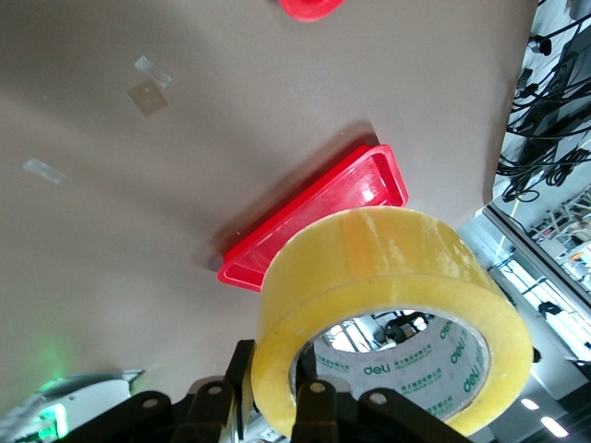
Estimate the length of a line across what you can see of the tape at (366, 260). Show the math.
Physical size ≈ 9.6 cm
Edges: (259, 321), (522, 321)
Size in pixels = 522 - 259 = 263 px
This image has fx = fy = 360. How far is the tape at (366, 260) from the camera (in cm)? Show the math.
Depth = focal length · physical size / size in pixels = 360 · 9.6 / 263 = 13.1 cm
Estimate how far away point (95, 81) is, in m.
0.278
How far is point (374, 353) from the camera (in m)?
0.194
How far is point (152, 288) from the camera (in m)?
0.539
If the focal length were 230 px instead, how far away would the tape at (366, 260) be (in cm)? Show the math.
Depth = focal length · physical size / size in pixels = 230 · 9.6 / 263 = 8.4 cm
